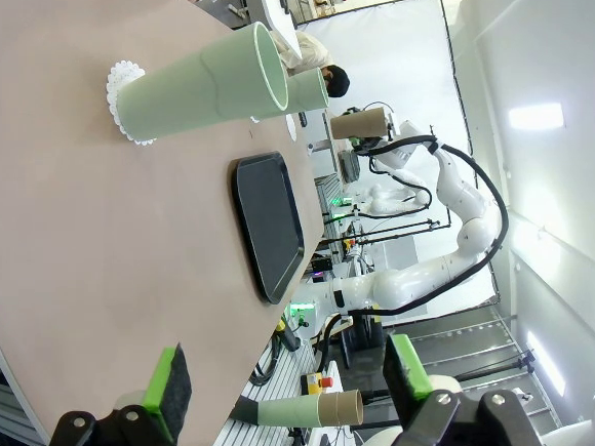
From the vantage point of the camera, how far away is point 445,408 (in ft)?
0.289

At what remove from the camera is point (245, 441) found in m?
0.737

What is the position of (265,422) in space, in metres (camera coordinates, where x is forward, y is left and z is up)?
(0.792, 0.075, -0.473)

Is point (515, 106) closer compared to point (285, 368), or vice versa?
point (285, 368)

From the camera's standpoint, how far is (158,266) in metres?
0.359

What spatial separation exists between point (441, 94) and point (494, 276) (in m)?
2.310

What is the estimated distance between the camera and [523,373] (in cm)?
333.6

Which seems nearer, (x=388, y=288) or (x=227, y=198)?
(x=227, y=198)

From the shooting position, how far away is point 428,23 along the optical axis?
3.191 m

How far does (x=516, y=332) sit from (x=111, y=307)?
4.921m

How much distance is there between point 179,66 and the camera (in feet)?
1.001

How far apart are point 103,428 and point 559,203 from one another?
368.2cm

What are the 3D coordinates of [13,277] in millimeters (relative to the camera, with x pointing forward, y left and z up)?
(188, 181, -35)

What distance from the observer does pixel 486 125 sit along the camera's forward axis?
376.8 cm

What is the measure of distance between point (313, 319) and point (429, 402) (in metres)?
1.118

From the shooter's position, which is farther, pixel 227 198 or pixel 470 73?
pixel 470 73

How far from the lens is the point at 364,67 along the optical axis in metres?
3.315

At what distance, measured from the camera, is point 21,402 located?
171 millimetres

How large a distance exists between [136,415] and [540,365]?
4.653m

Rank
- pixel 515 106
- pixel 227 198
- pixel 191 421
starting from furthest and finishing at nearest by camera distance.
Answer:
pixel 515 106, pixel 227 198, pixel 191 421

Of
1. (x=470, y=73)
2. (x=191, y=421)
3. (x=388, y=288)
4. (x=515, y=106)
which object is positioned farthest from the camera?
(x=470, y=73)

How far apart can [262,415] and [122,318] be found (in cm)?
62.6

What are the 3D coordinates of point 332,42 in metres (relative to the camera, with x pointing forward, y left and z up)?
(3.302, -0.347, 1.740)
